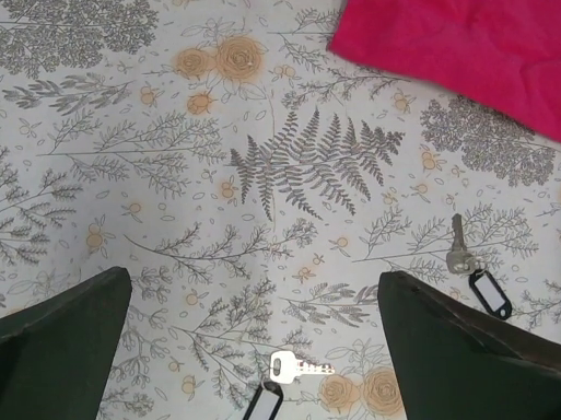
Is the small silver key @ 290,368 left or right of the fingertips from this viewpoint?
right

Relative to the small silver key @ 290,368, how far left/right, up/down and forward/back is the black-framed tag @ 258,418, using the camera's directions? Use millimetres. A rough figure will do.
26 to the left; 37 down; 9 back

